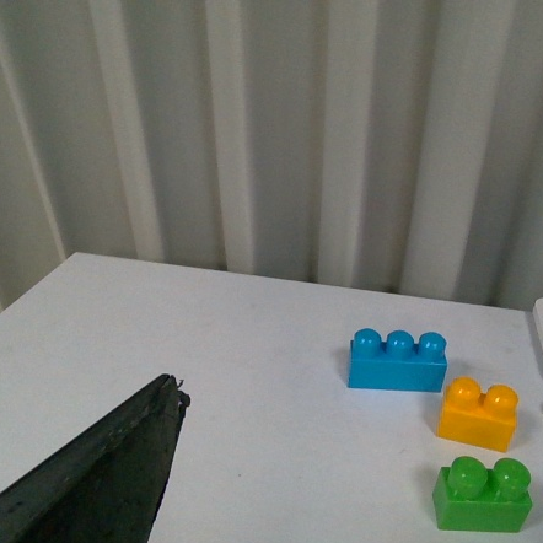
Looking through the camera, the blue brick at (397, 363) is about 48.8 cm away.
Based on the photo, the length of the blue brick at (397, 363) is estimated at 9.5 cm.
